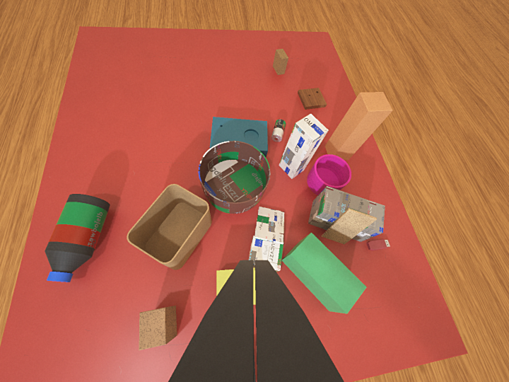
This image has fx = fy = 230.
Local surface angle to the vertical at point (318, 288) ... 1°
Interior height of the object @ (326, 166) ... 4.9 cm
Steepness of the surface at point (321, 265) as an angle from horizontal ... 0°
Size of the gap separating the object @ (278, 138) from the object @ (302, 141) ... 4.4 cm
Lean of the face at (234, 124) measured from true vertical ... 90°
